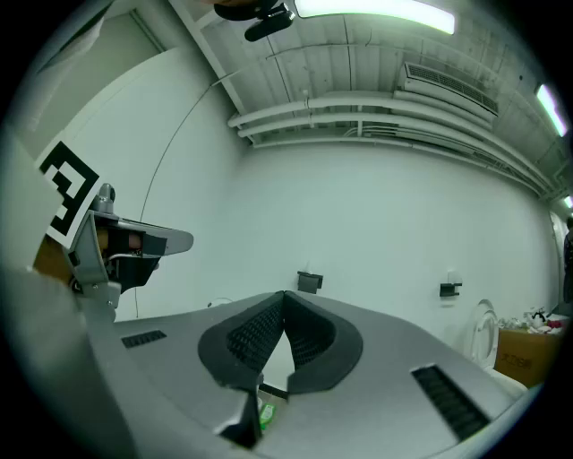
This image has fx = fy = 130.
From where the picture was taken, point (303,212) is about 45 inches away.
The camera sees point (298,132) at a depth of 60 inches.
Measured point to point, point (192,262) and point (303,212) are 46 inches apart.
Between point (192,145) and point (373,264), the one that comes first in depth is point (373,264).
